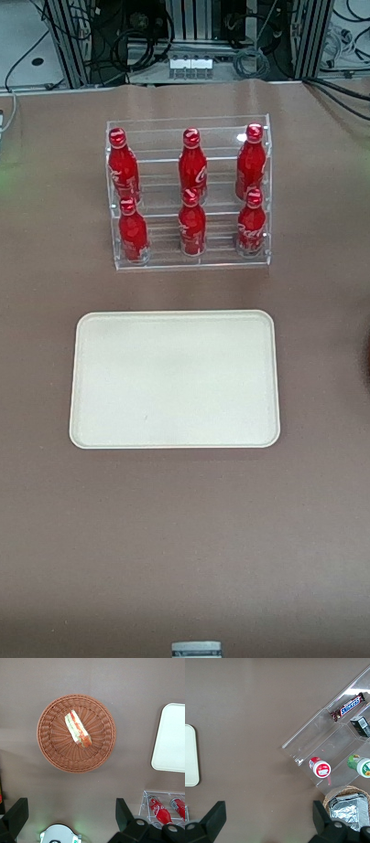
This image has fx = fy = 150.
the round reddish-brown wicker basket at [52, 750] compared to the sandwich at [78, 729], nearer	the sandwich
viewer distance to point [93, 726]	588 millimeters
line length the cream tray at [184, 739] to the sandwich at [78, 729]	424 millimeters
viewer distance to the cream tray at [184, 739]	609 millimeters
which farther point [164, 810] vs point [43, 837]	point [43, 837]
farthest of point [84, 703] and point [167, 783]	point [167, 783]
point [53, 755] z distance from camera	592 millimeters
